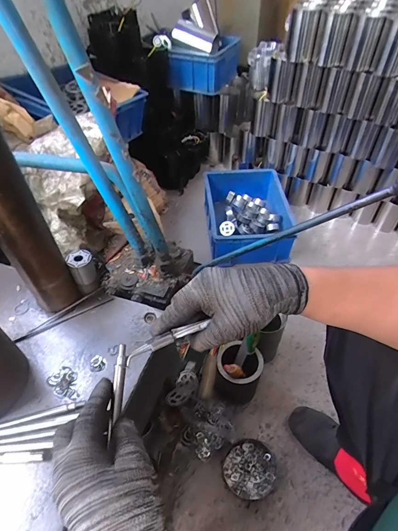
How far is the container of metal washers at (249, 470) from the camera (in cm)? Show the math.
Edge pixels: (250, 439), (250, 501)
Actual span: about 14.7 cm
Span in the image = 501 - 439 = 62 px
Focal length: about 330 px
Depth = focal length * actual span / span in the image = 330 * 14.7 / 62 = 78.2 cm
